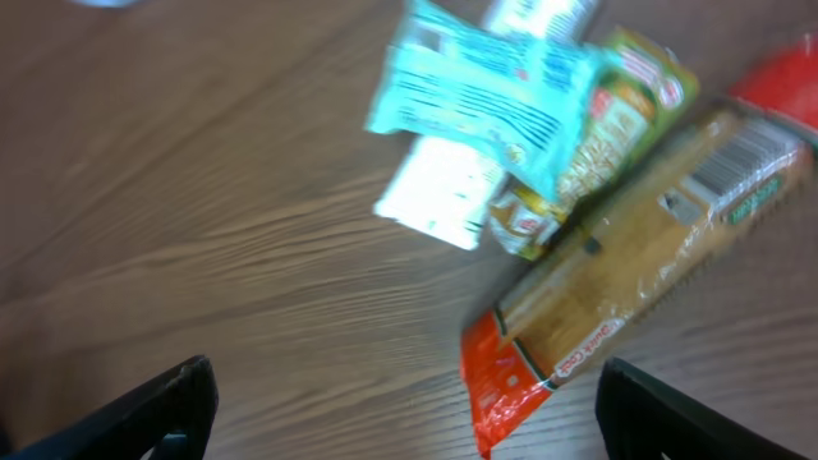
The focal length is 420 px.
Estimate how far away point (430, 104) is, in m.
0.241
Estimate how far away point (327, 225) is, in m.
0.341
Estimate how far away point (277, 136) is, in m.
0.341
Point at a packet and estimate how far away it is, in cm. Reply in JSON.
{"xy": [646, 93], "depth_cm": 21.9}
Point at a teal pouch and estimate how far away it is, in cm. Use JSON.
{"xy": [487, 91], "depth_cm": 23.1}
